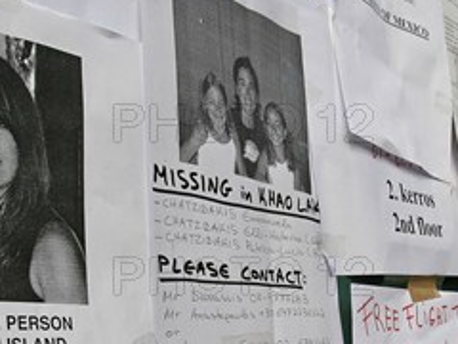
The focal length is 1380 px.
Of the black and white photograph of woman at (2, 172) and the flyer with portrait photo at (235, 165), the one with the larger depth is the flyer with portrait photo.
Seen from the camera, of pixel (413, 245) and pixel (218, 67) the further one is pixel (413, 245).
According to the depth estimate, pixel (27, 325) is 0.748 m from the camera.
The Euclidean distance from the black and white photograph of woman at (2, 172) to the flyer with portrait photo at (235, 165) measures 0.197 m.
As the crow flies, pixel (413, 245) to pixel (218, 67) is 0.263 m.
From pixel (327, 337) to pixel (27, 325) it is 0.288 m.
